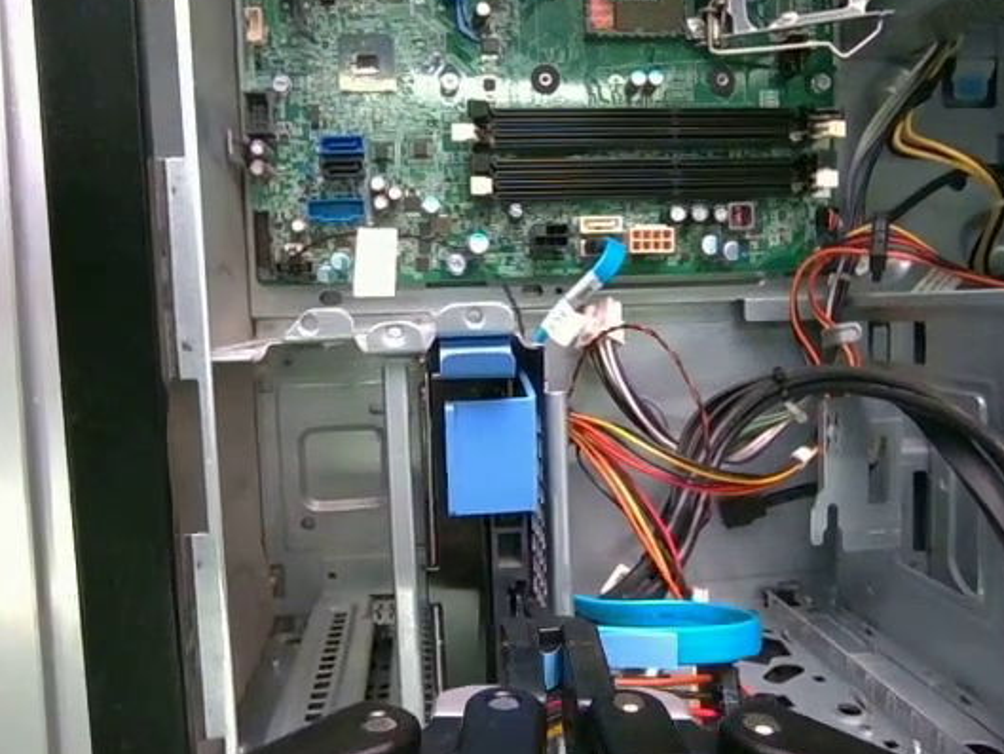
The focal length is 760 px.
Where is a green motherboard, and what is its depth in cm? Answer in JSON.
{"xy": [477, 80], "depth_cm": 30.3}
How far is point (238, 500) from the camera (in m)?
0.28
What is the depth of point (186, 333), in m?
0.15
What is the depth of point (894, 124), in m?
0.30
